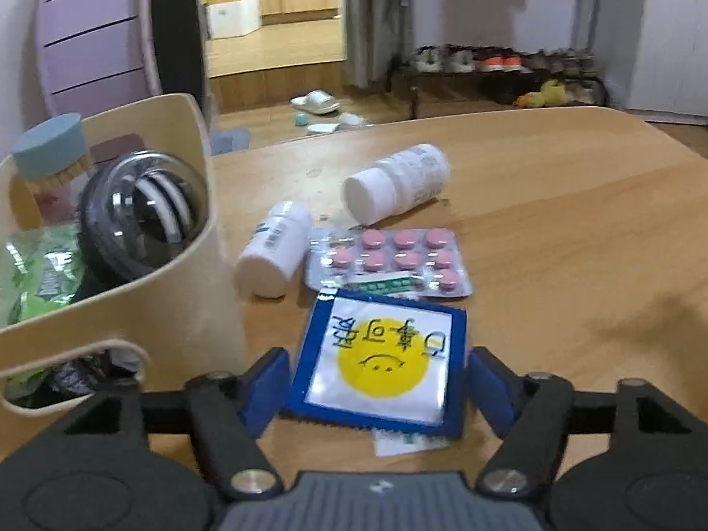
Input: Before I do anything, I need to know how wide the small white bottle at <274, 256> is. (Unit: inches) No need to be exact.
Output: 1
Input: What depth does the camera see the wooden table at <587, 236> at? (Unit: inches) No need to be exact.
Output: 9
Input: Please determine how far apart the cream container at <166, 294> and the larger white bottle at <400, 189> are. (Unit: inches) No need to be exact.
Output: 6
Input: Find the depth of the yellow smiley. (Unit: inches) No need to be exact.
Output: 6
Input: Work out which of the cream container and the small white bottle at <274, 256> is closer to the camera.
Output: cream container
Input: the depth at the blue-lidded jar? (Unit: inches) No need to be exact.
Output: 7
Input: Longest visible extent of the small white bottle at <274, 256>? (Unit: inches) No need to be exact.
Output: 2
